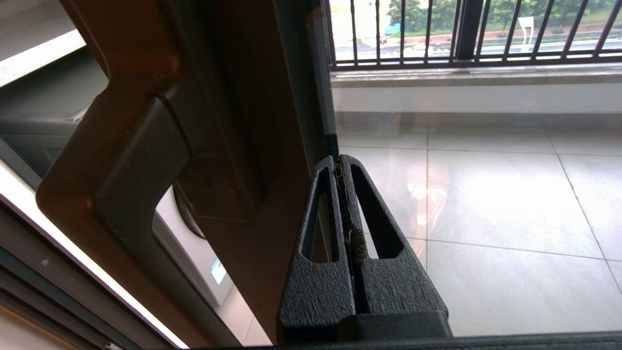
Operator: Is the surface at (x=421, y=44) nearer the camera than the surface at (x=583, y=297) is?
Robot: nope
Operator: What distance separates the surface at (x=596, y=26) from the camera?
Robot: about 1.40 m
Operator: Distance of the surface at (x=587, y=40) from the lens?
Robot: about 1.44 m
